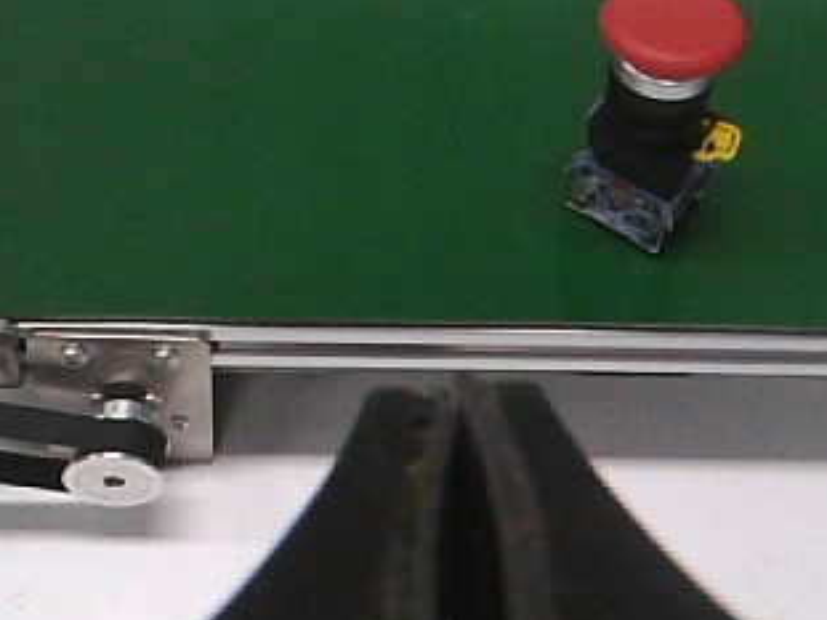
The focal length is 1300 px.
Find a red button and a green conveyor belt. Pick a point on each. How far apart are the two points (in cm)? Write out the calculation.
Red button: pixel (676, 30), depth ≈ 33.6 cm
Green conveyor belt: pixel (38, 137), depth ≈ 39.7 cm
Offset across the image ≈ 18.5 cm
Depth offset = 39.7 − 33.6 = 6.1 cm
Straight-line distance = √(offset across the image² + depth offset²) = √(18.5² + 6.1²) = 19.5 cm
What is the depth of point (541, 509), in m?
0.092
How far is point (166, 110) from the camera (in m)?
0.409
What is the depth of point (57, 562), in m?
0.382
